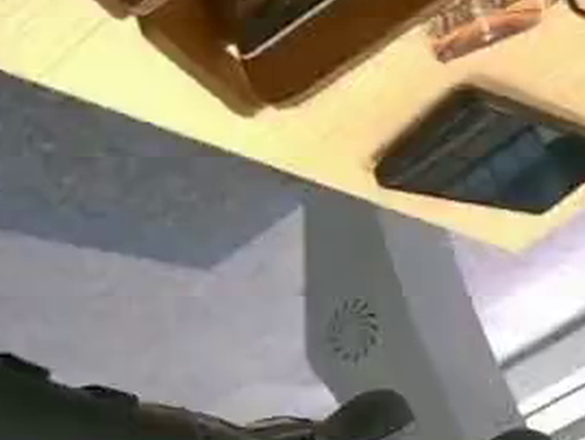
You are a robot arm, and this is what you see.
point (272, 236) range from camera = 2096 millimetres
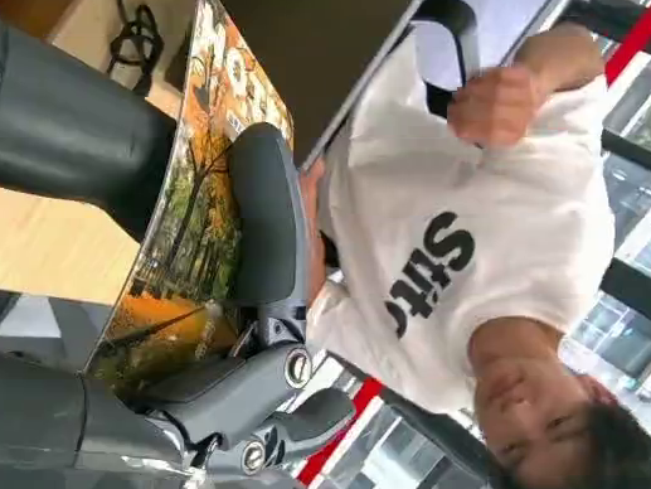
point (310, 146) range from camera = 268 millimetres
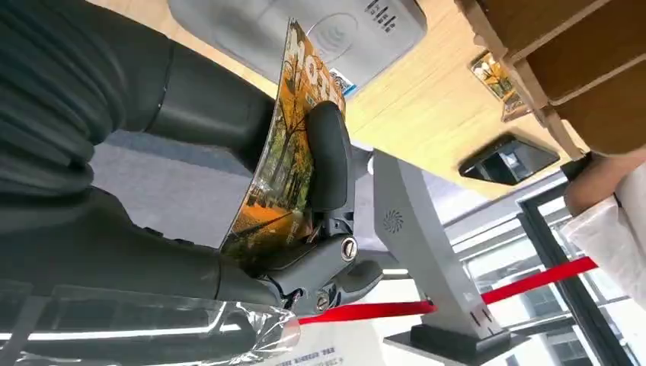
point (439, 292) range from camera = 1120 millimetres
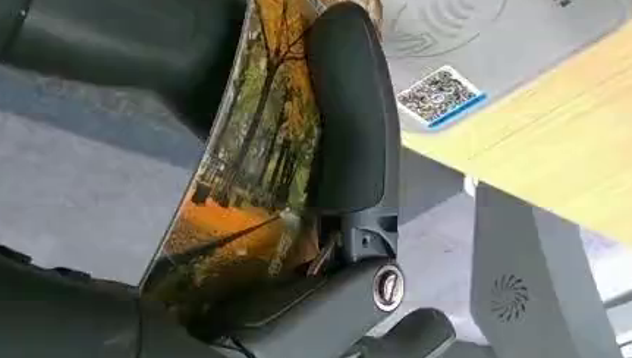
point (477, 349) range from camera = 3234 millimetres
